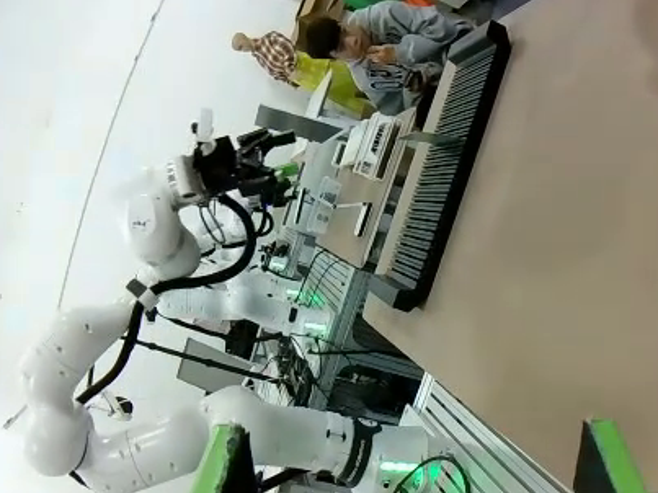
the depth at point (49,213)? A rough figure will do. 489 cm
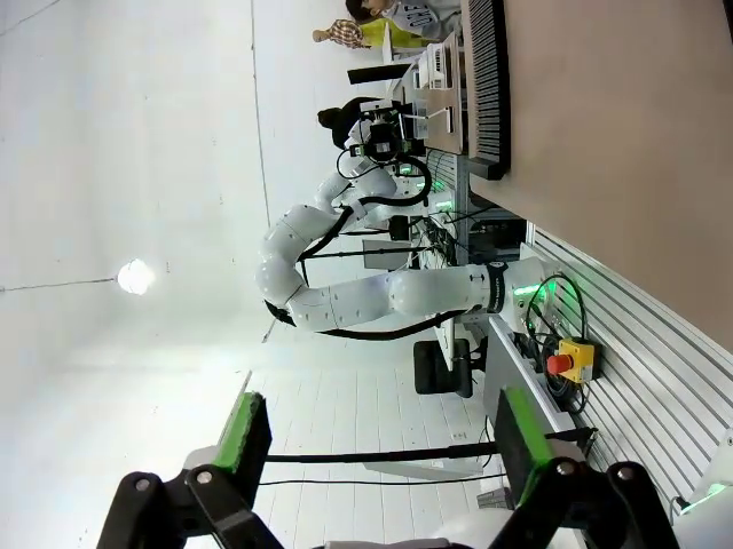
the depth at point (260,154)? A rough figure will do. 494 cm
